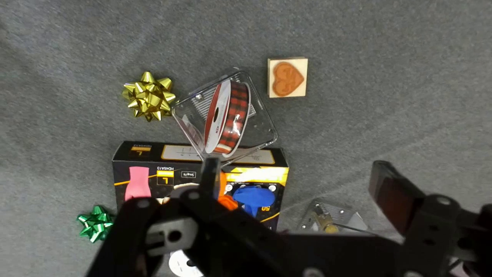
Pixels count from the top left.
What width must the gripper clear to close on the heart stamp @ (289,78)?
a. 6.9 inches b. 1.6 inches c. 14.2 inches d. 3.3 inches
b
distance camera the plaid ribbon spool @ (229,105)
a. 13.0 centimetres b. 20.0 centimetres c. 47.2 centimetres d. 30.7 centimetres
d
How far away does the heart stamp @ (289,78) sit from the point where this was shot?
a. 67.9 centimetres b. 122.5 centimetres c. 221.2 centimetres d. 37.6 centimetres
d
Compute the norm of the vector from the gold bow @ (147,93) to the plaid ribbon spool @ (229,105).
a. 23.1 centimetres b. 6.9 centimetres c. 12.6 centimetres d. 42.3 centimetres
c
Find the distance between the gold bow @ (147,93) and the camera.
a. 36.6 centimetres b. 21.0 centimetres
a
